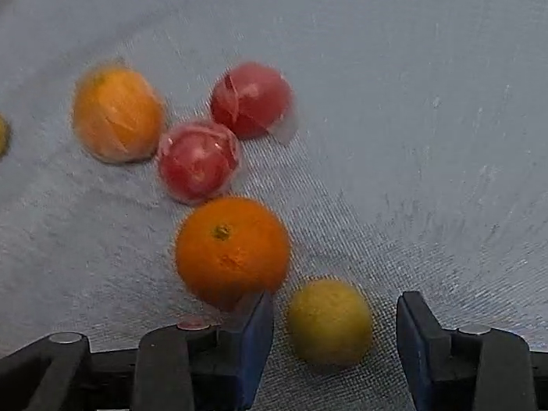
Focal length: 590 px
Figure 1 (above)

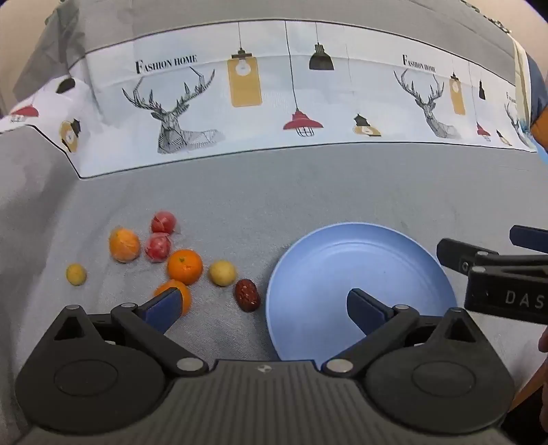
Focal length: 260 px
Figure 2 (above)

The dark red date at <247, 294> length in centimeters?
3.4 centimeters
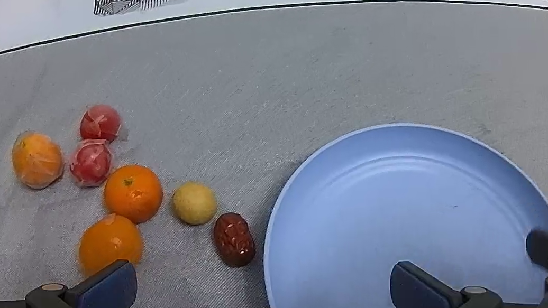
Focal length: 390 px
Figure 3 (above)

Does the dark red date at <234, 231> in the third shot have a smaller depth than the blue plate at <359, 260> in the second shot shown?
yes
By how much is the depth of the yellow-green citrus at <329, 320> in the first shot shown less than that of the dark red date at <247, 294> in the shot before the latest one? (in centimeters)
6.8 centimeters
